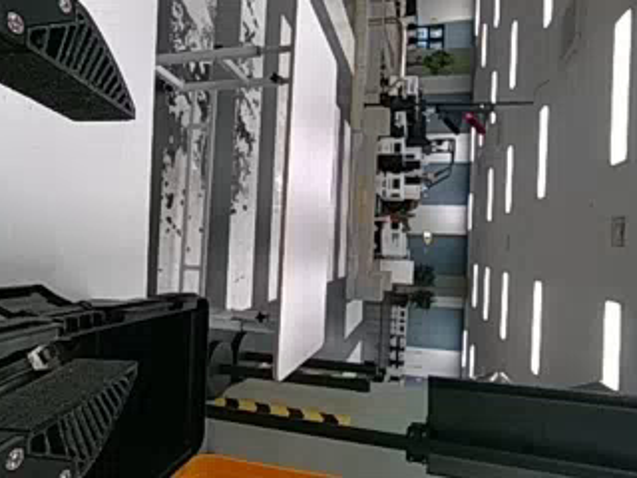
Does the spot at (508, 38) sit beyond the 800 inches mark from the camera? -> no
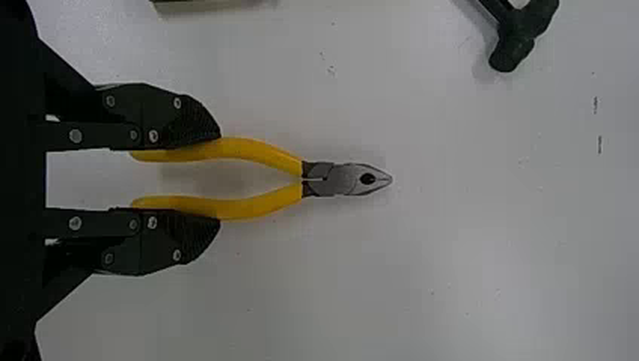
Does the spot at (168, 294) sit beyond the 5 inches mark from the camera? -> yes
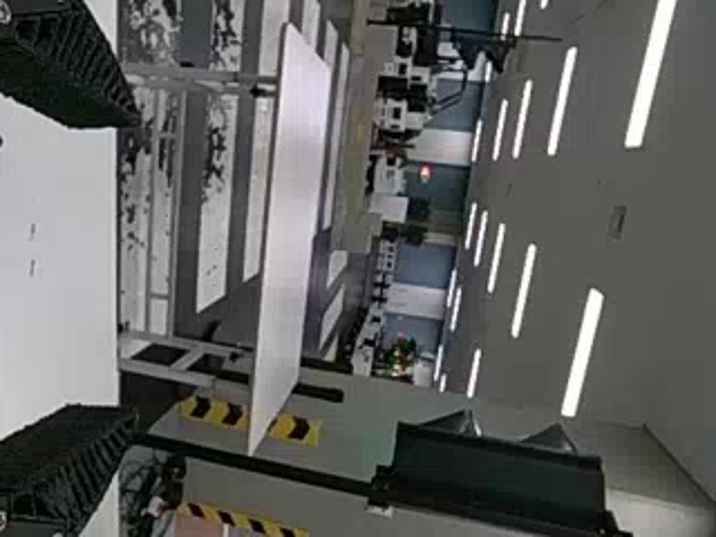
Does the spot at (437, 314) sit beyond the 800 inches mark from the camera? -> no
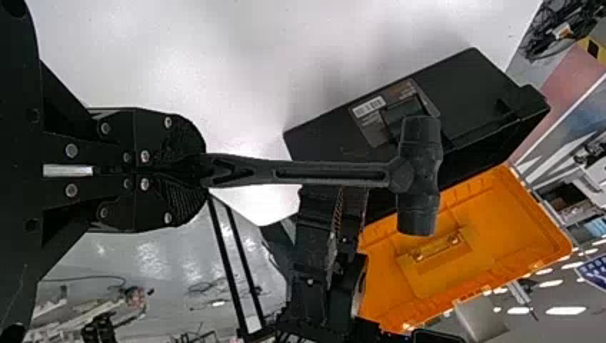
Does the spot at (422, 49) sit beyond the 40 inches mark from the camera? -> no
